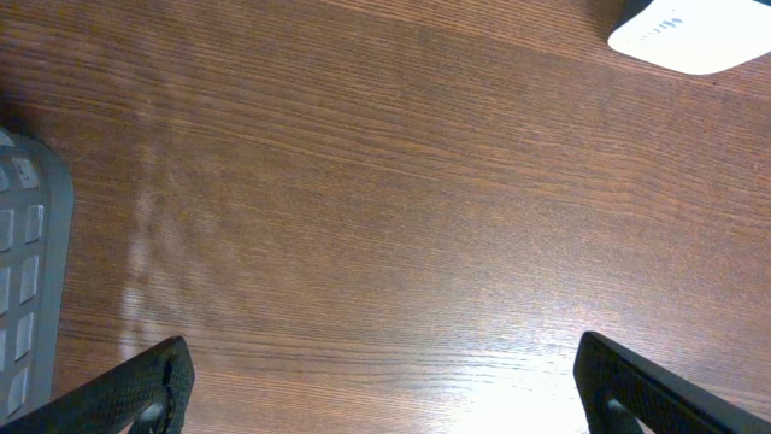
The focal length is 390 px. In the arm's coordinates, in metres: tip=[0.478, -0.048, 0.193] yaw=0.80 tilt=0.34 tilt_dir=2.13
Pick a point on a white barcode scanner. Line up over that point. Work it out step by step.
White barcode scanner: at (696, 36)
Where the gripper would land: (363, 229)
Offset right in the picture ≈ 0.212 m
Offset up in the picture ≈ 0.132 m
Picture right, in the arm's axes = (cos(yaw), sin(yaw)) = (cos(0.80), sin(0.80)) = (0.697, 0.717)
Picture up, in the arm's axes = (-sin(yaw), cos(yaw)) = (-0.717, 0.697)
Move = offset right · picture right + offset up · picture up = 0.212 · (0.697, 0.717) + 0.132 · (-0.717, 0.697) = (0.053, 0.244) m
New position = tip + move = (0.478, -0.048) + (0.053, 0.244) = (0.531, 0.196) m
Length of the move = √(0.053² + 0.244²) = 0.250 m
Already lined up (within 0.02 m)? 0.250 ≥ 0.02, so no
